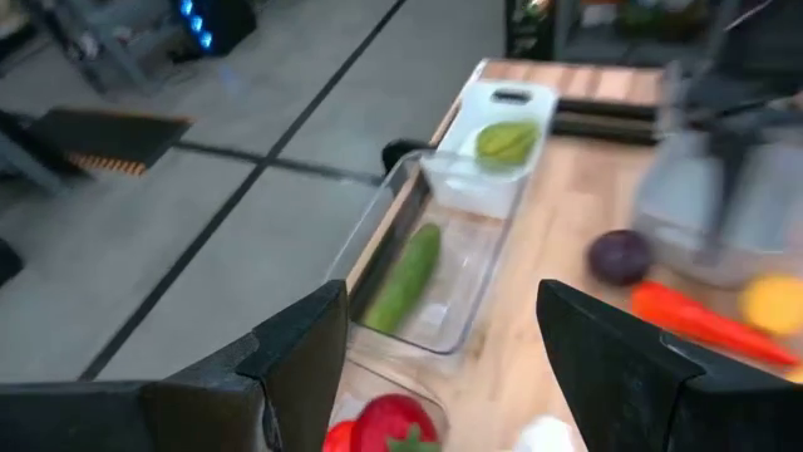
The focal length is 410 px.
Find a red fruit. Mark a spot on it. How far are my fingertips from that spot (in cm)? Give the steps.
Where the fingertips would meet: at (443, 301), depth ~ 11.0 cm
Red fruit: at (394, 427), depth ~ 29.4 cm
Ahead = object depth - fingertip depth = 29.4 - 11.0 = 18.4 cm
Right of the fingertips ~ -1.8 cm
Down from the fingertips ~ 12.4 cm
Straight-line distance = sqrt(ahead**2 + right**2 + down**2) = sqrt(18.4**2 + (-1.8)**2 + 12.4**2) = 22.3 cm
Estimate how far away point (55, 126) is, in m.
2.902
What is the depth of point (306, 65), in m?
2.765
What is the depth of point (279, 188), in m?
2.004
